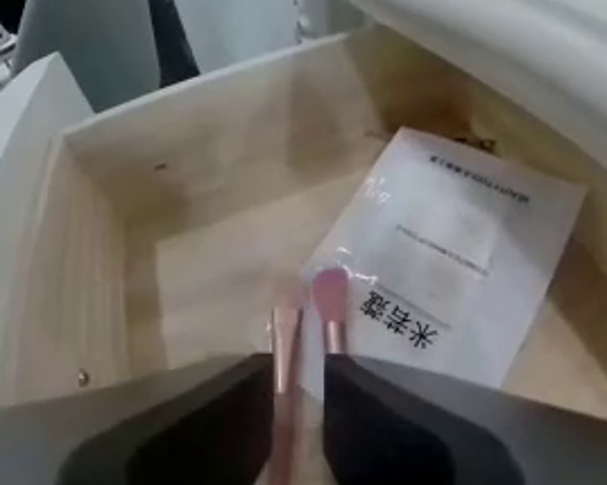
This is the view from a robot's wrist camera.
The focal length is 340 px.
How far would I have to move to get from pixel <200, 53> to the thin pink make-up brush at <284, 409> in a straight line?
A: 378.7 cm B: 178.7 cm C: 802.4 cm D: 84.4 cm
D
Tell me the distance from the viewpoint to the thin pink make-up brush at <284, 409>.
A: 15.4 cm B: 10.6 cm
A
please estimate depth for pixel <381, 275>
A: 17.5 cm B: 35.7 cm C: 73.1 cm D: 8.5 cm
A
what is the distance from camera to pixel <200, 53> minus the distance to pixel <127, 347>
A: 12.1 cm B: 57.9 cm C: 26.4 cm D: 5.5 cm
B
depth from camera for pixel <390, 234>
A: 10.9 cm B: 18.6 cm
B
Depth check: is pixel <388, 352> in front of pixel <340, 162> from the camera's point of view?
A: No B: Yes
B
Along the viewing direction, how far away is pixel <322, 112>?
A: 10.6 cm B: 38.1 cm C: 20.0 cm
C
